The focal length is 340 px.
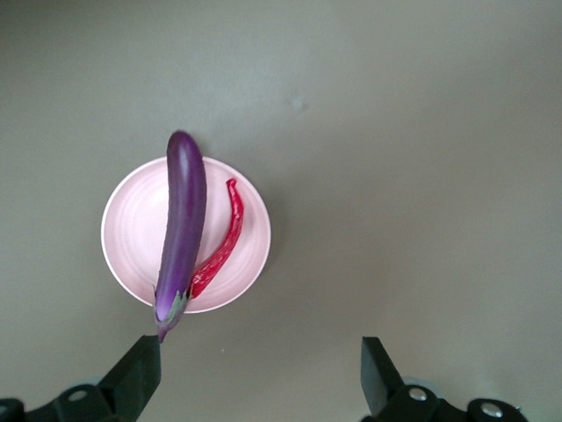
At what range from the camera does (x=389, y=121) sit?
0.447 m

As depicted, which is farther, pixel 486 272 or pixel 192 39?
pixel 486 272

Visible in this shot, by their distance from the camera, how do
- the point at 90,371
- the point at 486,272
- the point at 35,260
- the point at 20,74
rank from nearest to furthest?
the point at 20,74 < the point at 35,260 < the point at 90,371 < the point at 486,272

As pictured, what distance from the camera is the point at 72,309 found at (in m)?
0.434

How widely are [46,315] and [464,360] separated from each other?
62.2cm

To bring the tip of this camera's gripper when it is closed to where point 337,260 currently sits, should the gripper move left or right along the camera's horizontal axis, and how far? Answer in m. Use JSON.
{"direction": "right", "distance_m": 0.086}

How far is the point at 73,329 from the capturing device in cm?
44.0

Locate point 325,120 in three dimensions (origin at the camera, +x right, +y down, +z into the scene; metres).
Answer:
(0.053, -0.121, 0.434)

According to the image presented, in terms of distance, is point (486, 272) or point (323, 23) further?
point (486, 272)

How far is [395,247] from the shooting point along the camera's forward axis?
0.489 metres

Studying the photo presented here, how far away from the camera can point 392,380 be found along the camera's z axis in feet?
0.375

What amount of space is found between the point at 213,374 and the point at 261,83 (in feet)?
1.319

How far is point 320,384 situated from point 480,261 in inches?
12.20

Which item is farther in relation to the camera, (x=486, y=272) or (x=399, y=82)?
(x=486, y=272)

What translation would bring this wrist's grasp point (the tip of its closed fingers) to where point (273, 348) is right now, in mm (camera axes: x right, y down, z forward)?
(-5, 132, 328)

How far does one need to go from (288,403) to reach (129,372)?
1.522 ft

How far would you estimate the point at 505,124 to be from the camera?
475 mm

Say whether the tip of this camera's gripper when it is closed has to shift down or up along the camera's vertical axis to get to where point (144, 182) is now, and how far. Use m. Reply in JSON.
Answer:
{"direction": "up", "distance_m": 0.101}

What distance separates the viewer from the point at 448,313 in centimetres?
52.9

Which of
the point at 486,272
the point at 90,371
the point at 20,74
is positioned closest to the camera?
the point at 20,74

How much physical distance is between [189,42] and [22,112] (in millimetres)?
202

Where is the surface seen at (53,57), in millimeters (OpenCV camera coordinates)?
(-253, -172, 370)

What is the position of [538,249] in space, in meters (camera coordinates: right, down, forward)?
(0.401, 0.054, 0.530)

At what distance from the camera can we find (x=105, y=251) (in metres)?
0.400

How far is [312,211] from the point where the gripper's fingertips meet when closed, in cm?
30.5

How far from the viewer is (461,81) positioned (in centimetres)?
45.2

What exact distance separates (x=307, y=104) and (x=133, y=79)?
20.7 cm
